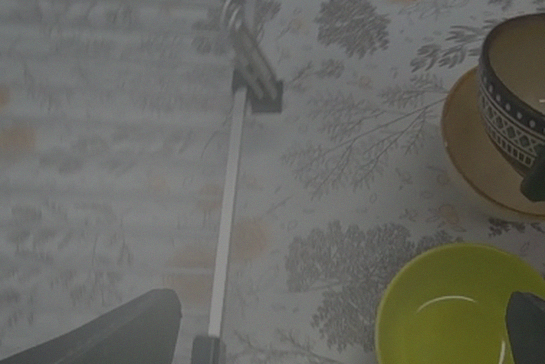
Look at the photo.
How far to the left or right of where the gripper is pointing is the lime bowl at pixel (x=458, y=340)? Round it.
7 centimetres to the right to line up with the lime bowl at pixel (x=458, y=340).

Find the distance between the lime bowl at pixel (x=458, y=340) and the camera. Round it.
It's roughly 36 centimetres from the lens.

